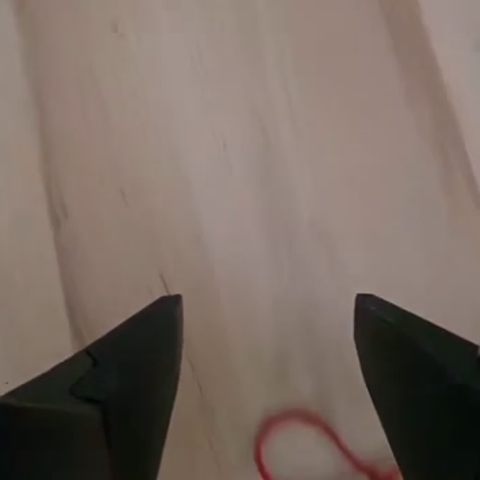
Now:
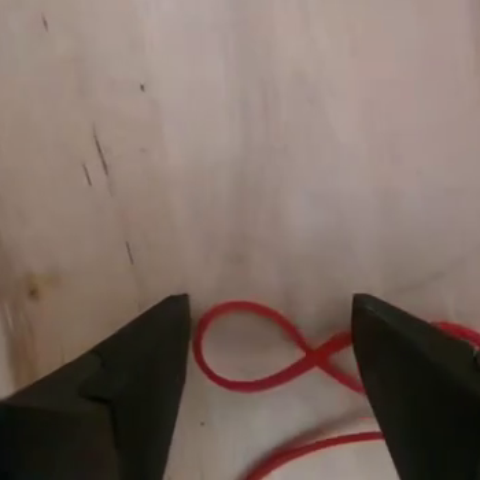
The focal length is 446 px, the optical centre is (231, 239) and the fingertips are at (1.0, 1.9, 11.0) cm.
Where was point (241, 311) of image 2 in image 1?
[289, 422]
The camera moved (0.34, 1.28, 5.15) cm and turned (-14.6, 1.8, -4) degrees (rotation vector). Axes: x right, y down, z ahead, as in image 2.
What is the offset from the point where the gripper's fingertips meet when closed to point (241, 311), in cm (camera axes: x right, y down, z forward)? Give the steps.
Match in image 1: (289, 422)
Lens distortion: too large to triangulate
Depth by eye ~ 9.2 cm
Right of the camera = (x - centre x) * depth / focal length = (241 - 231) * 9.2 / 446 = 0.2 cm
Down from the camera = (y - centre y) * depth / focal length = (311 - 239) * 9.2 / 446 = 1.5 cm
Offset = (right, down, depth) - fingertips = (0.2, 1.5, 9.2) - (1.0, 1.9, 11.0) = (-0.8, -0.4, -1.8) cm
Between the fingers? yes
